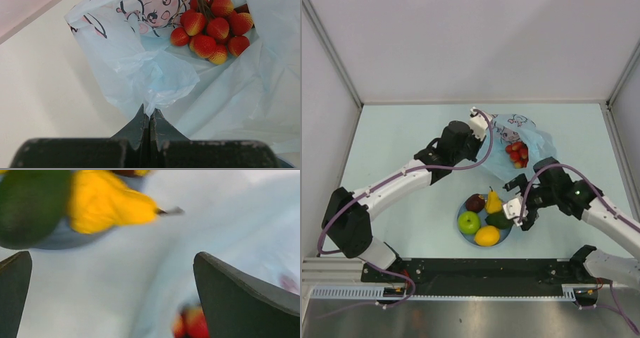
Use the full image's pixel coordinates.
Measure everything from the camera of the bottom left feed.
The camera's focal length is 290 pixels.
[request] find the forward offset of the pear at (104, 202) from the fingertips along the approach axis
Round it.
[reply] 8 cm
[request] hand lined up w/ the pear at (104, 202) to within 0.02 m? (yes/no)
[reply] no
